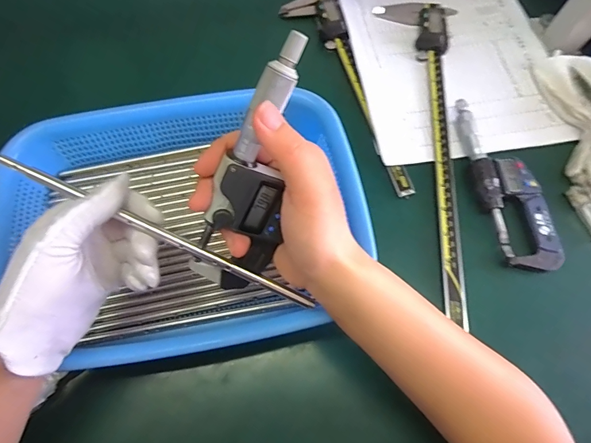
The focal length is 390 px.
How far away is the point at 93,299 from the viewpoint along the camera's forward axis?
0.798 ft

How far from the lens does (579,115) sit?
0.411 metres

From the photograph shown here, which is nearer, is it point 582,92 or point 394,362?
point 394,362

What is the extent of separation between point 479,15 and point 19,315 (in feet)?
1.806

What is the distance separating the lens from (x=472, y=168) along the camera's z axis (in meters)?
0.394

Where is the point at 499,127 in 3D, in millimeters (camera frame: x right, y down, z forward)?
(209, -97, 420)

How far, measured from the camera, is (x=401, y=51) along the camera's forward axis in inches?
17.95

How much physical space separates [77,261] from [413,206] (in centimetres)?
29.6

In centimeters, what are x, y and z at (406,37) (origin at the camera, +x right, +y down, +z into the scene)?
(12.7, -21.4, 46.5)

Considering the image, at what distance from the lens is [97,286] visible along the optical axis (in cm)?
24.9

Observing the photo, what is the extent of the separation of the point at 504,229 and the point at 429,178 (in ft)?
0.268

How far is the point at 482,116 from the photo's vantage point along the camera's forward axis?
42.3cm

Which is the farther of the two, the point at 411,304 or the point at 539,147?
the point at 539,147

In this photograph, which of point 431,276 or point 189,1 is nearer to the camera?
point 431,276

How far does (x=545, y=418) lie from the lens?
0.815ft

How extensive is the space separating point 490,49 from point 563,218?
20.5 centimetres

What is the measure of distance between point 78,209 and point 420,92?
362 millimetres

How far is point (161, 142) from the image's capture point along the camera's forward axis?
14.59 inches

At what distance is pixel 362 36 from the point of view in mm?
454

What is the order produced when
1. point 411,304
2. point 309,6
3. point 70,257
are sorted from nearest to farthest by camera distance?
point 70,257 < point 411,304 < point 309,6

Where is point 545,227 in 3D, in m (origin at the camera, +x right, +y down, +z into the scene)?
(0.226, 0.005, 0.373)

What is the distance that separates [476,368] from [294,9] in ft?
1.393

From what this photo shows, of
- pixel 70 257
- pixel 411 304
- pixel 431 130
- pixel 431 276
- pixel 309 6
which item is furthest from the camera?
pixel 309 6
